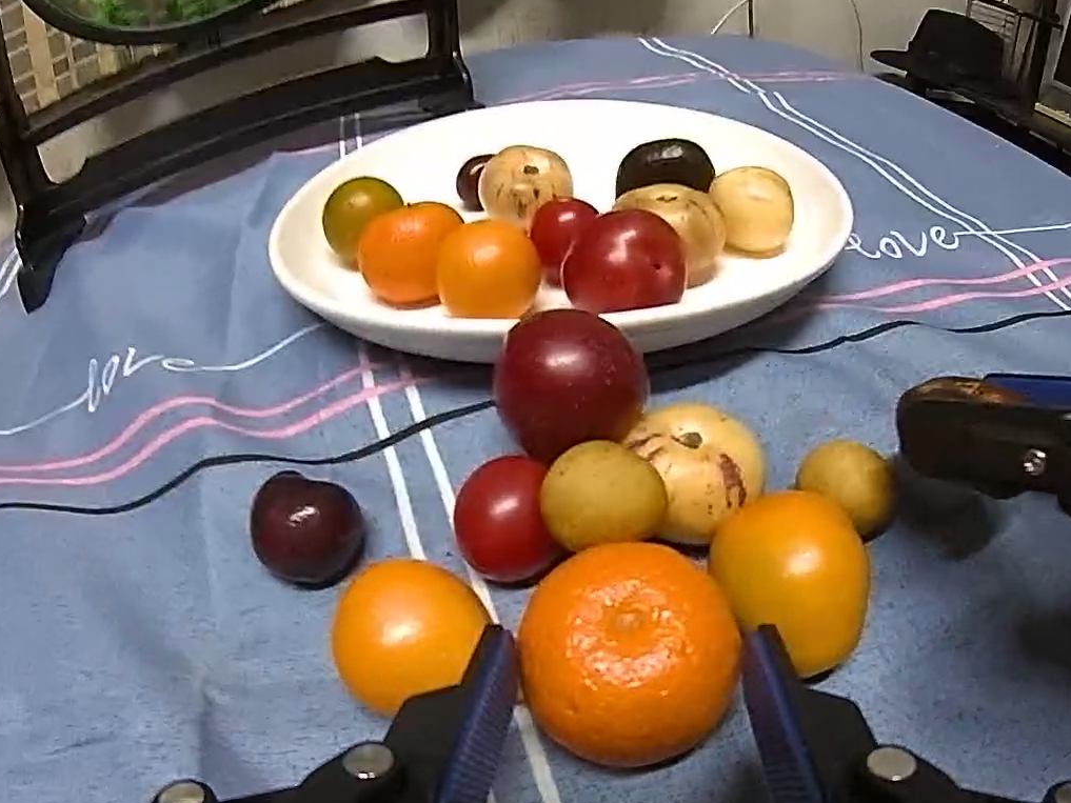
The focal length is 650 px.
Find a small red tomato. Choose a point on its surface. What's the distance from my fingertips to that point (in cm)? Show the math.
Where the fingertips would meet: at (625, 642), depth ≈ 13.1 cm
Small red tomato: at (500, 530), depth ≈ 15.0 cm
Ahead = object depth - fingertip depth = 15.0 - 13.1 = 1.9 cm
Right of the fingertips ≈ -2.9 cm
Down from the fingertips ≈ -2.1 cm
Total distance = sqrt(ahead^2 + right^2 + down^2) = sqrt(1.9^2 + (-2.9)^2 + (-2.1)^2) = 4.1 cm
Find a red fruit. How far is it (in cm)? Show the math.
Position in the image: (571, 378)
Opposite edges: (496, 403), (642, 355)
Size in the image = sqrt((642 - 496)^2 + (403 - 355)^2) = 154 px
Real size ≈ 3.8 cm
Distance from the camera = focal length * real size / size in the image = 650 * 3.8 / 154 = 16.0 cm
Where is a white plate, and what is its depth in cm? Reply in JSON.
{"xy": [594, 136], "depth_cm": 34.1}
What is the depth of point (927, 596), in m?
0.160
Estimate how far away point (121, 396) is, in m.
0.203
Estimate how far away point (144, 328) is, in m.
0.236
